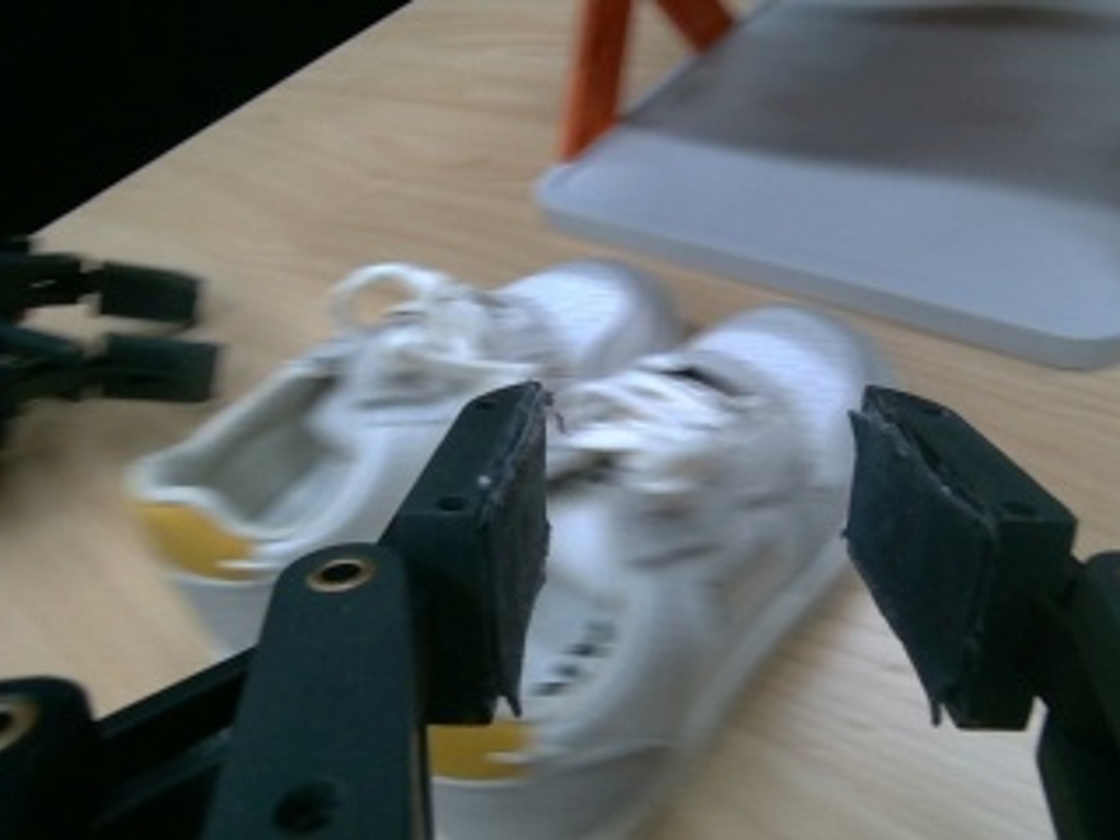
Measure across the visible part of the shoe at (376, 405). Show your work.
Actual span: about 13.8 cm
Edges: (167, 555), (574, 264)
Apparent span = sqrt((574 - 167)^2 + (555 - 264)^2) = 500 px
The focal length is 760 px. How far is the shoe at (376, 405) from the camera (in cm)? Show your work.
Distance from the camera = focal length * actual span / apparent span = 760 * 13.8 / 500 = 21.0 cm
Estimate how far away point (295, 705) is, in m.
0.06
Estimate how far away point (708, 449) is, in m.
0.15
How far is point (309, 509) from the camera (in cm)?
21.3
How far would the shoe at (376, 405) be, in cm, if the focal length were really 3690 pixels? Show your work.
Distance from the camera = focal length * actual span / apparent span = 3690 * 13.8 / 500 = 101.8 cm
